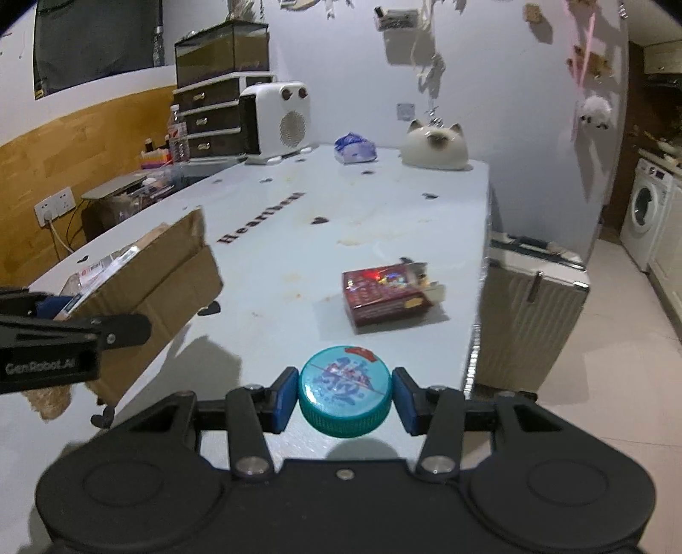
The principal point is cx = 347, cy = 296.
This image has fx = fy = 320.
(1) Give the red foil packet's coordinates in the camera frame, in centimetres, with axes x right, y down, z forward.
Solution: (3.9, -0.2, 28.7)
(2) Suppose the camera sits at the origin with axes x right, y down, z forward. Where, in centimetres, is the round teal plastic lid?
Solution: (-0.1, 3.7, 12.1)
